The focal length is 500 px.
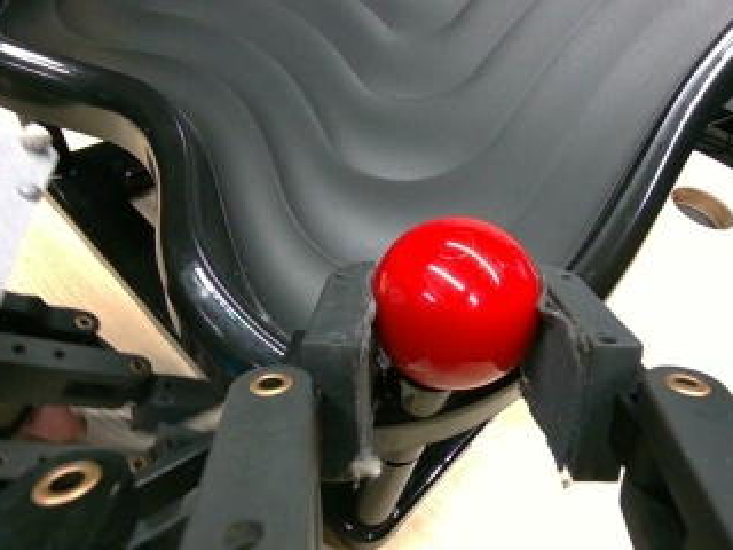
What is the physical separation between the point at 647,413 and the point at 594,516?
17.4 cm

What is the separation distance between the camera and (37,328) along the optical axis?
0.532 feet

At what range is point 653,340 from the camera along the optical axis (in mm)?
273

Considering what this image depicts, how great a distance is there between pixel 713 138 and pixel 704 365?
6.129ft

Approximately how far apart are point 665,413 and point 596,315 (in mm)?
23

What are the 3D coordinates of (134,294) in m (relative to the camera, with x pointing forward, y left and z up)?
(0.249, 0.111, -0.009)

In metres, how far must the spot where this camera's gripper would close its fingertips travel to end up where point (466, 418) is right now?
0.035

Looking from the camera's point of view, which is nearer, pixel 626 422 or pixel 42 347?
pixel 626 422

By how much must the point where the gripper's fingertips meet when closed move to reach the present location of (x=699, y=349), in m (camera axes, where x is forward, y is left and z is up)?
(0.161, -0.175, -0.037)

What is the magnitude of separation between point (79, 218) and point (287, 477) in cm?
26.6

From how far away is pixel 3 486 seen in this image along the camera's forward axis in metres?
0.129

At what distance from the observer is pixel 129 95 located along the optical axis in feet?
0.536

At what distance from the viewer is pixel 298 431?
0.061 meters

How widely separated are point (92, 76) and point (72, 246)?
0.135m

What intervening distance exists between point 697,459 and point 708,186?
428mm

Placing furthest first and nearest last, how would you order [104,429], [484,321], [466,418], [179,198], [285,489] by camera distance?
[104,429] → [179,198] → [466,418] → [484,321] → [285,489]

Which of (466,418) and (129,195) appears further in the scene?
(129,195)

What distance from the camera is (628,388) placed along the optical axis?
0.239 feet

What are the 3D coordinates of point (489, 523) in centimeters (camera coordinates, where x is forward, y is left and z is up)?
(19.9, -5.0, -10.1)

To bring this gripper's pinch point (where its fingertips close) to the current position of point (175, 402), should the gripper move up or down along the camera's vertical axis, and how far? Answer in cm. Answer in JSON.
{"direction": "down", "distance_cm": 3.7}

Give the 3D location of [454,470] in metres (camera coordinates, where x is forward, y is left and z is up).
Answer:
(0.212, -0.038, -0.084)

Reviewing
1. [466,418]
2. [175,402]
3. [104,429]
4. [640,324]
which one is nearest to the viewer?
[466,418]

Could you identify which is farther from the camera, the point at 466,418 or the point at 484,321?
the point at 466,418

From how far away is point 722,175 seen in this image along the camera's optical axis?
0.405m

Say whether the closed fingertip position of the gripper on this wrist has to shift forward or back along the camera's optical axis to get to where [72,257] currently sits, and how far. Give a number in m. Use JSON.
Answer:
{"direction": "forward", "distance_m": 0.154}

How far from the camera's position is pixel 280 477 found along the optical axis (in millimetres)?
54

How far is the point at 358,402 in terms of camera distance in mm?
76
